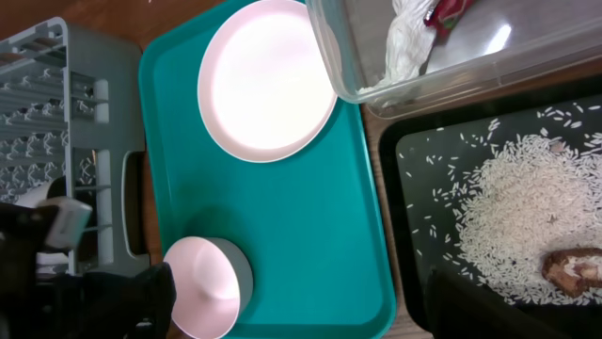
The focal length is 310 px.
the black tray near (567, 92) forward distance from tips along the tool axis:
18.0 centimetres.
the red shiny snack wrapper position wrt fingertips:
12.9 centimetres to the right; 7.7 centimetres up; 22.5 centimetres forward.
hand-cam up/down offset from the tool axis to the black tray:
2.5 centimetres up.
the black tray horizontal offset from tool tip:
21.9 centimetres to the right.
